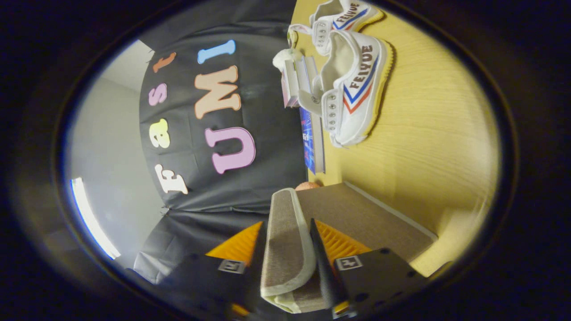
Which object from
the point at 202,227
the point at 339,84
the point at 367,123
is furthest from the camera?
the point at 202,227

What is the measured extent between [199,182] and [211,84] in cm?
73.9

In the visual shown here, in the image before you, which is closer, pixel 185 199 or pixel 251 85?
pixel 251 85

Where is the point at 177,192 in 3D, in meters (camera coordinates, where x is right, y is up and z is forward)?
(-0.860, -0.238, 0.877)

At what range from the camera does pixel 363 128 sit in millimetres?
186

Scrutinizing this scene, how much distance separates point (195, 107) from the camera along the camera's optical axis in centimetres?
70.7

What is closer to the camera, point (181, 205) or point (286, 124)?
point (286, 124)

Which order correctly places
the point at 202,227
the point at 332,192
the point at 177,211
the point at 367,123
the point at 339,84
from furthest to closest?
1. the point at 177,211
2. the point at 202,227
3. the point at 332,192
4. the point at 367,123
5. the point at 339,84

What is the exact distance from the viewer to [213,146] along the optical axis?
79.8 cm

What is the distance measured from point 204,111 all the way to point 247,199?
699 mm

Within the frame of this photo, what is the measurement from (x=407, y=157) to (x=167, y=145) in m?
1.194

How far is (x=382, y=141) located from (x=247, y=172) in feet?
2.592

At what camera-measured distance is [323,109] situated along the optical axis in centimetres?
19.3

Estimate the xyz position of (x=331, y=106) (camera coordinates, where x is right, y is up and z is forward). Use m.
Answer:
(0.062, 0.099, 0.190)

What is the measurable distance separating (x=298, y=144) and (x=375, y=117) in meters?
0.665

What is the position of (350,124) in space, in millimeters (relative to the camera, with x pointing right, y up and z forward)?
(92, 71, 196)

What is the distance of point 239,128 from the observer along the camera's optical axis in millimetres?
777

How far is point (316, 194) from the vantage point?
0.267 metres

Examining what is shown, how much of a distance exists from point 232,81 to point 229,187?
0.762 metres

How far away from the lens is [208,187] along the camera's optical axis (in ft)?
2.881

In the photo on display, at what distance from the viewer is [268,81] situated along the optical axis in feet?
2.280

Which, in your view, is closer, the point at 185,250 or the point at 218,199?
the point at 185,250

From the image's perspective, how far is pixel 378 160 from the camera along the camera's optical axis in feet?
0.651
